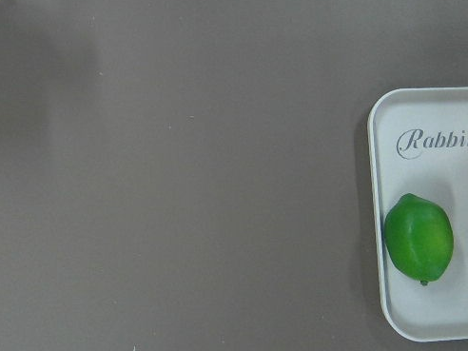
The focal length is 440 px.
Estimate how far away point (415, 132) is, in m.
0.41
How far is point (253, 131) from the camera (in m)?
0.40
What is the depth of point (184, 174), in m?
0.39
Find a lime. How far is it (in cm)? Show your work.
Position in the image: (419, 238)
Edges: (400, 271), (436, 204)
Size in pixels = √((436 − 400)² + (271 − 204)²) = 76 px
Physical size ≈ 6.2 cm
Depth = focal length × physical size / size in pixels = 440 × 6.2 / 76 = 35.9 cm
